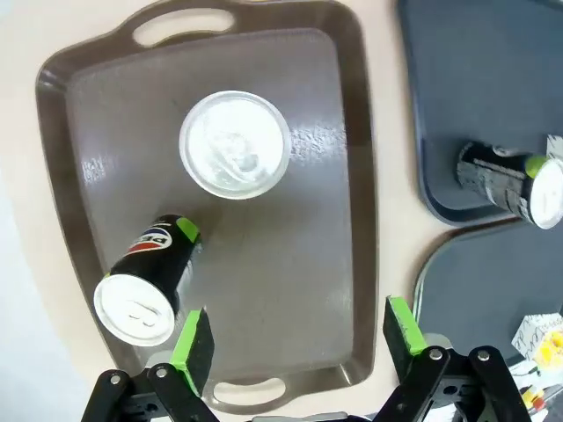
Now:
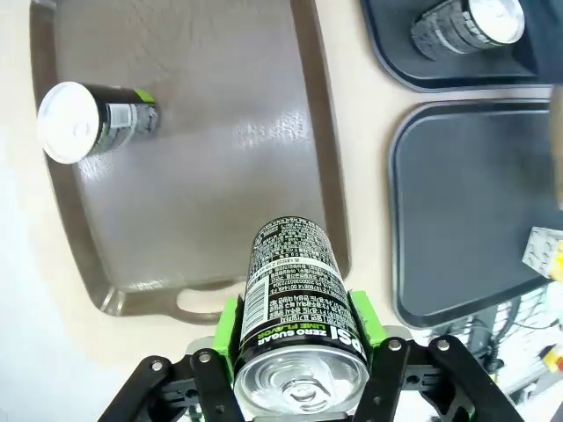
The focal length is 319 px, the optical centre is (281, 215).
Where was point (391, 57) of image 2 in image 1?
[434, 191]
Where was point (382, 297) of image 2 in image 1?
[390, 382]
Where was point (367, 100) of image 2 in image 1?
[405, 232]
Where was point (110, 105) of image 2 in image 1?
[177, 289]
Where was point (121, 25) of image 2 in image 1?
[156, 133]
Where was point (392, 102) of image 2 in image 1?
[427, 233]
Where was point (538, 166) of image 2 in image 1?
[539, 268]
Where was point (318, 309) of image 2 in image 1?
out of view
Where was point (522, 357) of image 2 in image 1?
hidden
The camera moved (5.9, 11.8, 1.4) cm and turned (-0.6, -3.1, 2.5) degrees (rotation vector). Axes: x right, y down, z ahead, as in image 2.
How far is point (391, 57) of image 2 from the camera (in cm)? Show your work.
Match in image 1: (434, 191)
Lens distortion: too large to triangulate
Depth ≈ 26.7 cm
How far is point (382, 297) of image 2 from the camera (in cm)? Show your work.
Match in image 1: (390, 382)
Lens distortion: too large to triangulate
Depth ≈ 34.8 cm
